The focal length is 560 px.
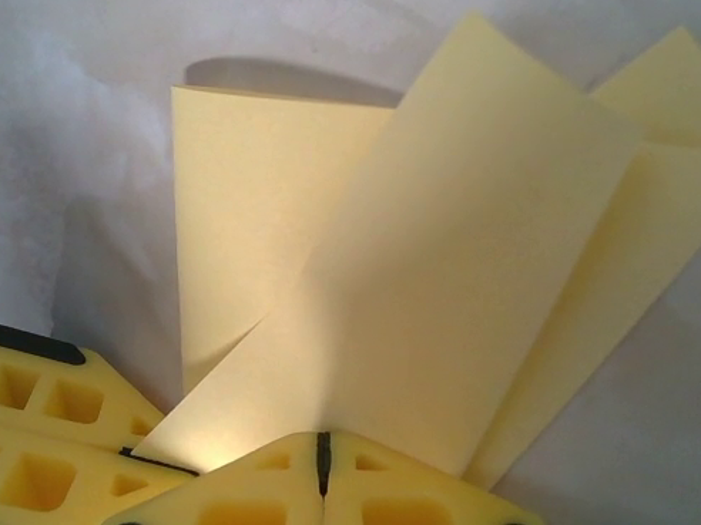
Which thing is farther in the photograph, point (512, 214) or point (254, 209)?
point (254, 209)

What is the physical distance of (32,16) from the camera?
113 mm

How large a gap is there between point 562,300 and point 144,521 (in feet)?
0.181

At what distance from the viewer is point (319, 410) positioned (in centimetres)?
8.9

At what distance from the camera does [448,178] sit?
69mm

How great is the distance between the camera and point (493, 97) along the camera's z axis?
64 mm

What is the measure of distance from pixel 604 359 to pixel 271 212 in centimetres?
5.1

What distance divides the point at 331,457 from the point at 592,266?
0.144 ft

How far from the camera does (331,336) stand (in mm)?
85

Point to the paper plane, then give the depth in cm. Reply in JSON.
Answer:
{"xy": [438, 275], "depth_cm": 7.2}

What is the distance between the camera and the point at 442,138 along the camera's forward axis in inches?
2.67

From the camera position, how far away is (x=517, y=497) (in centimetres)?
7.8

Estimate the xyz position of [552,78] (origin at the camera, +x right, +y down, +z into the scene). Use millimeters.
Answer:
(22, -20, 61)

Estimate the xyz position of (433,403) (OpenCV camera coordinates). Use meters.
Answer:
(0.011, 0.019, 0.078)

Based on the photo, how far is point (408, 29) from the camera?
0.228ft

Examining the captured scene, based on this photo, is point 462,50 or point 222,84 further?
point 222,84
